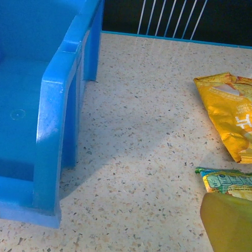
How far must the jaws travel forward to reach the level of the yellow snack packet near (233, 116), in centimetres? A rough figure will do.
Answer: Still 14 centimetres.
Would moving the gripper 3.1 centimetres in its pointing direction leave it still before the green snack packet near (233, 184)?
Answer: Yes.
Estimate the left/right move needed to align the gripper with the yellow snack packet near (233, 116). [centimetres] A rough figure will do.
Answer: 15 centimetres to the right, approximately.
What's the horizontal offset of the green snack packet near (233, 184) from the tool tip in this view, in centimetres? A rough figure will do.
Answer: It comes to 11 centimetres to the right.
